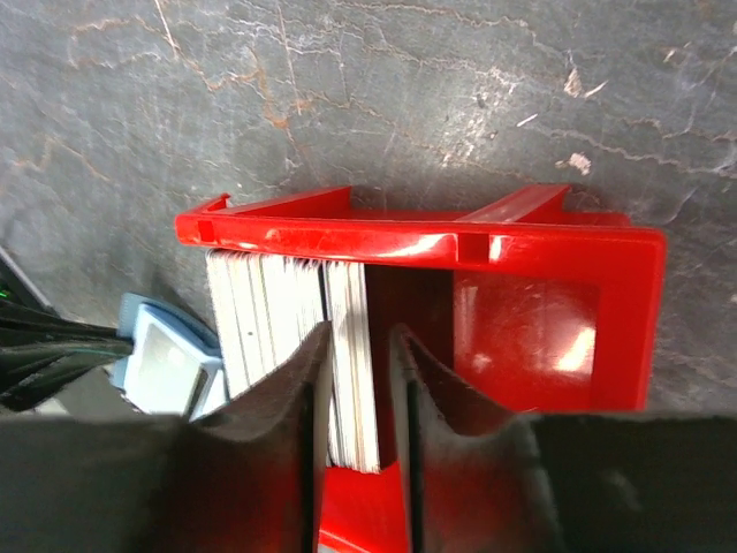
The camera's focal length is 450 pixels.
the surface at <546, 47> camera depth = 14.8 centimetres.
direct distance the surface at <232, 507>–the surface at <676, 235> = 15.4 centimetres.
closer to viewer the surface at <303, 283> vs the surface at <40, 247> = The surface at <303, 283>.
